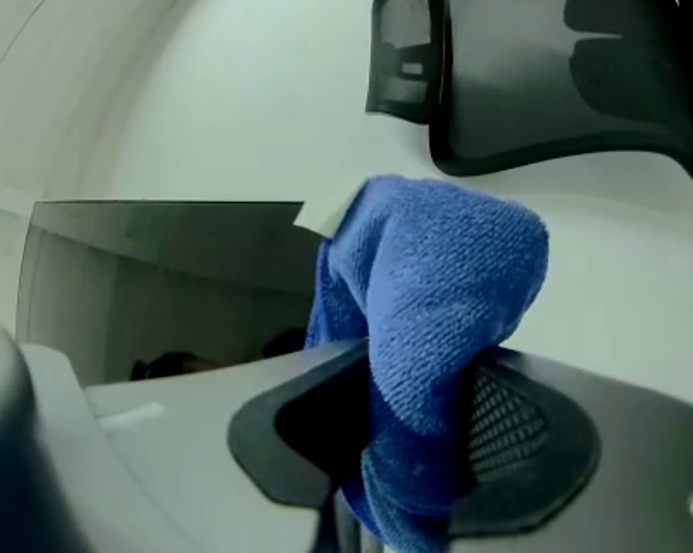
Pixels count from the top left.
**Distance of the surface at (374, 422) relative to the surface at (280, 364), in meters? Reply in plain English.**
A straight line from the surface at (280, 364) to the surface at (374, 422) would be 0.042 m long.

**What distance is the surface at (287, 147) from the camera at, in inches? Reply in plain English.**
The distance from the camera to the surface at (287, 147) is 25.3 in.

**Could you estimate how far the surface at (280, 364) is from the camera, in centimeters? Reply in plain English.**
The surface at (280, 364) is at a depth of 8.6 cm.

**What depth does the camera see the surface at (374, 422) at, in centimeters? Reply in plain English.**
Looking through the camera, the surface at (374, 422) is about 9.8 cm away.

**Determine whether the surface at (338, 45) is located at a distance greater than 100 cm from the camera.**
No.

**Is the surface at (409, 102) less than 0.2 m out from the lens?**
No.

